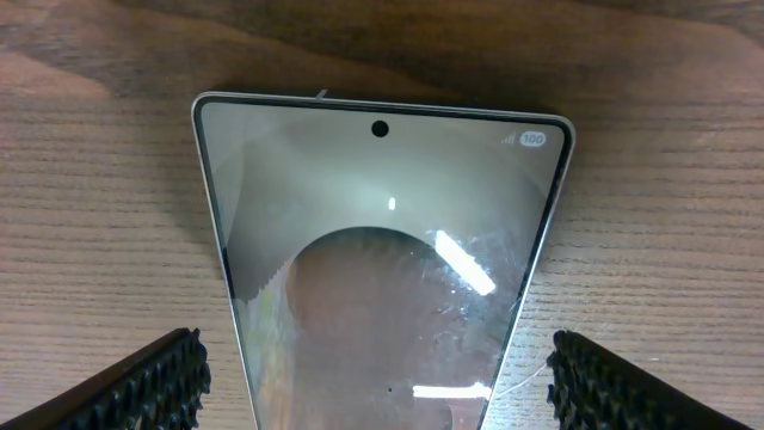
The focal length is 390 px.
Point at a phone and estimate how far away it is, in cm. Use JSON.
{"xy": [383, 201], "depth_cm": 9.1}
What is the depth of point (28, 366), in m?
0.133
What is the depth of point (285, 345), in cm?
12.1
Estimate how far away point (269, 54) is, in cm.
7.9
